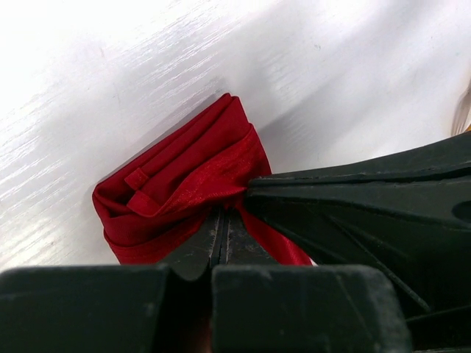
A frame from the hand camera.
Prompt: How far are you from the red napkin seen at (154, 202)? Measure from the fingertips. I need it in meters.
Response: 0.04 meters.

